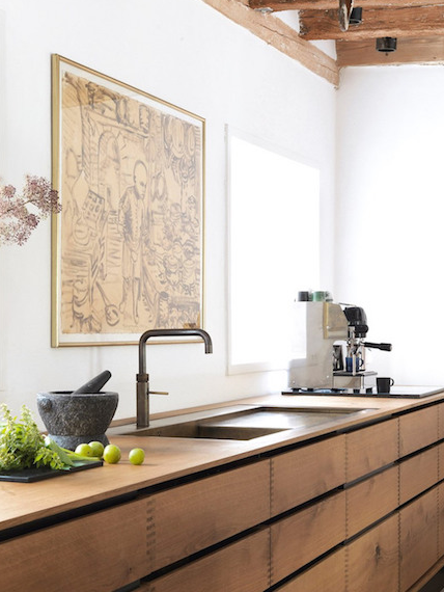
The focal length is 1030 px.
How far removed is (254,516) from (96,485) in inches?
28.5

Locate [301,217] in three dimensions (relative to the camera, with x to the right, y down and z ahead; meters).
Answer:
(0.41, -0.40, 5.32)

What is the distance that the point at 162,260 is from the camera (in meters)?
3.70

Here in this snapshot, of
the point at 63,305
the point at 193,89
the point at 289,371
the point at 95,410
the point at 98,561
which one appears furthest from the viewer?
the point at 289,371

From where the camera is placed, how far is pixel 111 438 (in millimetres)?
2846

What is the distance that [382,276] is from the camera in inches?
219

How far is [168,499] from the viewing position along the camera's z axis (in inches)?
86.1

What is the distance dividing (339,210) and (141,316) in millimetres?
2377

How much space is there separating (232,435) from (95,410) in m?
1.09

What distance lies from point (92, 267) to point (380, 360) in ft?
8.78

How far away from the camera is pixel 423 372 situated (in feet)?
18.0

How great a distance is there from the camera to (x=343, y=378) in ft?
15.5

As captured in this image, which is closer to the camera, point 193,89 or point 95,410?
point 95,410

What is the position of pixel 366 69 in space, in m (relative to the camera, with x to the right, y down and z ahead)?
(0.78, -1.23, 5.60)

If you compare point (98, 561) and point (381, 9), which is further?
point (381, 9)

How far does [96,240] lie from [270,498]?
3.42 ft

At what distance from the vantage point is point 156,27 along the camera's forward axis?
12.1 ft

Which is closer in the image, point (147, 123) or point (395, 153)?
point (147, 123)

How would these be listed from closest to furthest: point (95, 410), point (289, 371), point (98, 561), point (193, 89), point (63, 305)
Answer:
point (98, 561) → point (95, 410) → point (63, 305) → point (193, 89) → point (289, 371)

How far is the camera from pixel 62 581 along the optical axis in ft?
5.92

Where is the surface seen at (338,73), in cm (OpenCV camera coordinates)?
(64, -122, 566)

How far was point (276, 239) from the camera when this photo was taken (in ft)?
17.0

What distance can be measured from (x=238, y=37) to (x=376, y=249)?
1.63 m
